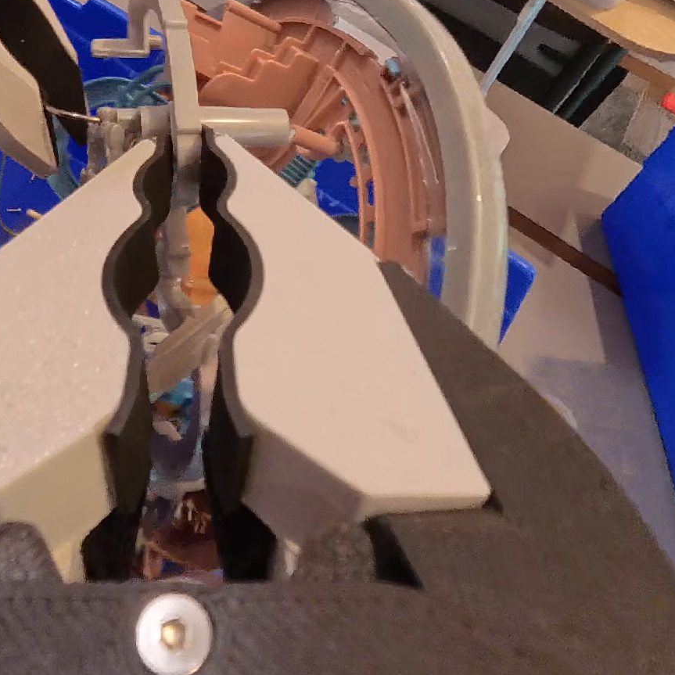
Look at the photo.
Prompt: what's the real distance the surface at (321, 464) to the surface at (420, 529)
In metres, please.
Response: 0.011 metres.

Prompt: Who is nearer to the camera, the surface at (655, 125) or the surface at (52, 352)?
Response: The surface at (52, 352).

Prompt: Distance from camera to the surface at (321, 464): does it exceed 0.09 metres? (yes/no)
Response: No.

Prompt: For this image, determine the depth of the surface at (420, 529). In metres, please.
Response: 0.070 metres.

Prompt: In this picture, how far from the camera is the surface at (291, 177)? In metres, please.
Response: 0.175 metres.

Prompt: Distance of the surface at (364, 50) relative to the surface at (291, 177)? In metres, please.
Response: 0.040 metres.

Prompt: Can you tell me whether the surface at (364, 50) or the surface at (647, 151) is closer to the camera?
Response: The surface at (364, 50).

